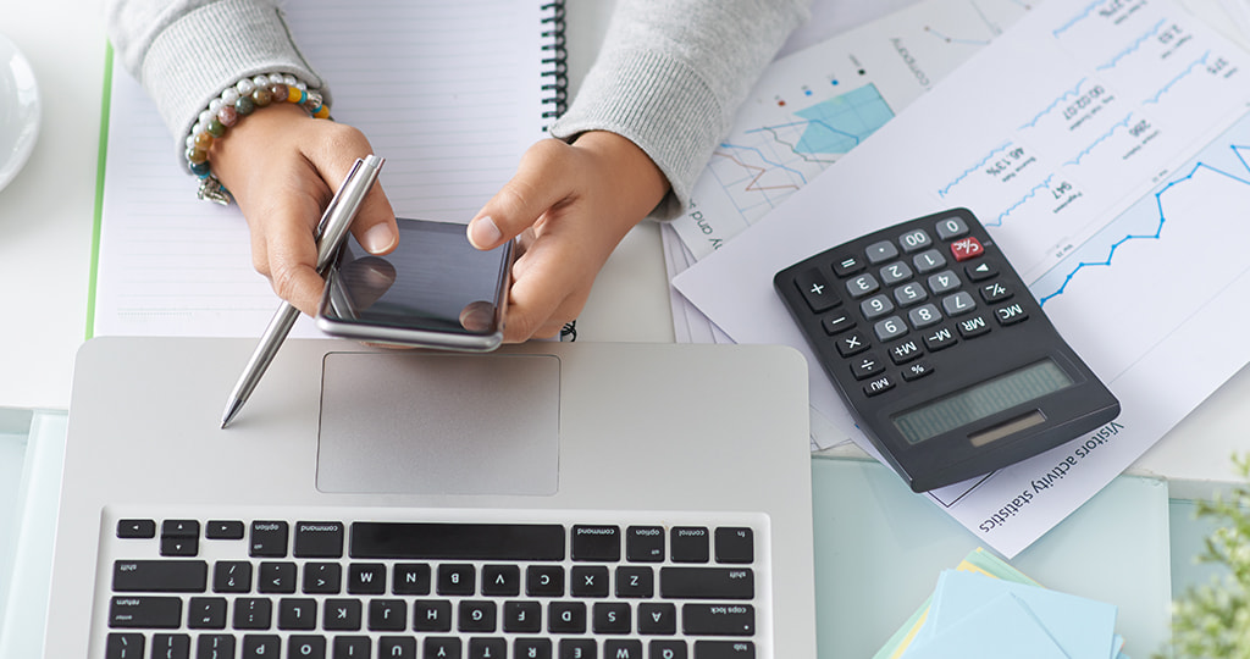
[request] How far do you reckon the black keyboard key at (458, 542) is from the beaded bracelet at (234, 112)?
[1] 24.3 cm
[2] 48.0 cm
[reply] 1
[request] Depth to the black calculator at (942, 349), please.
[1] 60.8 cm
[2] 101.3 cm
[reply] 1
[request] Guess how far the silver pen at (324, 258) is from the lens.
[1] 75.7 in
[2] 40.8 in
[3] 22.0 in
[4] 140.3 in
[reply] 3
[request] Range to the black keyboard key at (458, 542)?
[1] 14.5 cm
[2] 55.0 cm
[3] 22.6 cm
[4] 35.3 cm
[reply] 2
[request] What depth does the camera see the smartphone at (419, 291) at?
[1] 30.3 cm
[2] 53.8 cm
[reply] 2
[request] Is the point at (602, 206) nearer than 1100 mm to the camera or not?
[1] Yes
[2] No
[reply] 1
